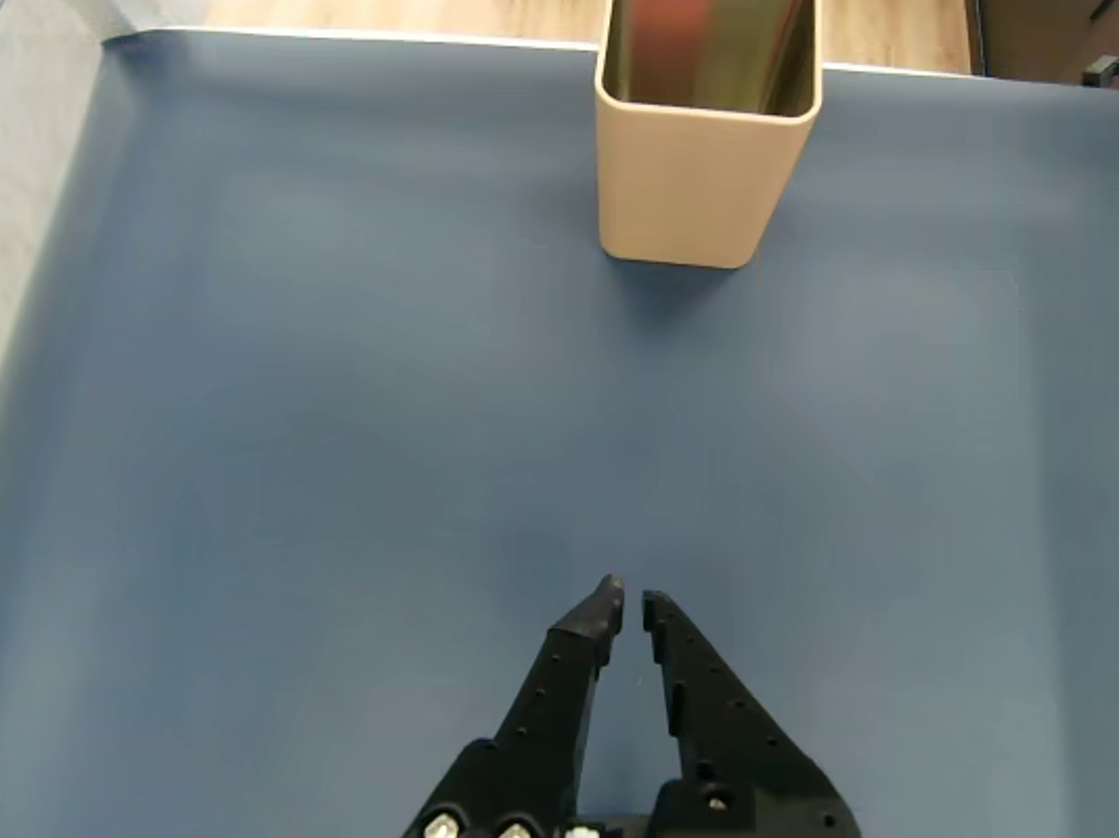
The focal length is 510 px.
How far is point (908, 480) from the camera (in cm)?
22.8
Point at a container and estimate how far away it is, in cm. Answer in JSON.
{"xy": [703, 179], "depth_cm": 19.9}
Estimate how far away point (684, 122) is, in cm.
17.7
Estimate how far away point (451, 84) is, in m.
0.264
